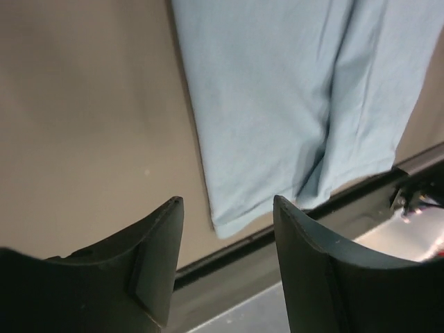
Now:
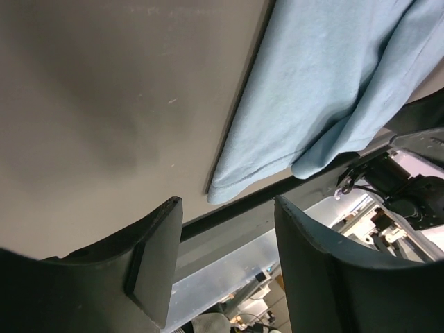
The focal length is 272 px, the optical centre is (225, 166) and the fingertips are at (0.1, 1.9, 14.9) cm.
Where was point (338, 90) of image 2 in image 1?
[300, 132]
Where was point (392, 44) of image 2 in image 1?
[335, 87]
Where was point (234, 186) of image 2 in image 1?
[232, 222]
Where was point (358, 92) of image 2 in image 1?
[325, 128]
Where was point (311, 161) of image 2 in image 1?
[309, 193]
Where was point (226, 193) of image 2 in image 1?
[228, 228]
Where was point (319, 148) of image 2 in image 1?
[313, 181]
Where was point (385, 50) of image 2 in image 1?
[332, 92]
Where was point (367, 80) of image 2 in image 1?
[329, 118]
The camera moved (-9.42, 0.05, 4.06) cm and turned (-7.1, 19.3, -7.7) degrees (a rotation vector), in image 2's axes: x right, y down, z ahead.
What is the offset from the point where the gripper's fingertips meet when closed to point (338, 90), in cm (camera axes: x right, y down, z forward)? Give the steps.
Match in image 1: (300, 132)
Lens distortion: small
Without the rotation = (300, 132) rotated by (7.1, -19.3, 7.7) degrees = (213, 103)
Parallax in x = 213 - 338 = -125 px
Pixels from centre = 213 - 225 = -12 px
Depth = (focal length × move right - pixels from centre × move ahead) / parallax = (272 × (-9.42) - (-12) × 4.06) / (-125) = (-2562.24 - (-48.72)) / (-125) = -2513.52 / (-125) = 20.1 cm
Right of the camera ≈ 8.5 cm
Down from the camera ≈ -5.7 cm
From the fingertips = (right, down, depth) - fingertips = (8.5, -5.7, 20.1) - (0.1, 1.9, 14.9) = (8.4, -7.6, 5.2) cm
If I closed now, would that point be between the fingertips? no
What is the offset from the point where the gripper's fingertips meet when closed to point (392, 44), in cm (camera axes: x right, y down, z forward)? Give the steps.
Match in image 1: (335, 87)
Lens distortion: small
Without the rotation = (335, 87) rotated by (7.1, -19.3, 7.7) degrees = (252, 66)
Parallax in x = 252 - 392 = -140 px
Pixels from centre = 252 - 225 = 27 px
Depth = (focal length × move right - pixels from centre × move ahead) / parallax = (272 × (-9.42) - 27 × 4.06) / (-140) = (-2562.24 - 109.62) / (-140) = -2671.86 / (-140) = 19.1 cm
Right of the camera ≈ 11.9 cm
Down from the camera ≈ -8.8 cm
From the fingertips = (right, down, depth) - fingertips = (11.9, -8.8, 19.1) - (0.1, 1.9, 14.9) = (11.8, -10.7, 4.2) cm
If I closed now, would that point be between the fingertips? no
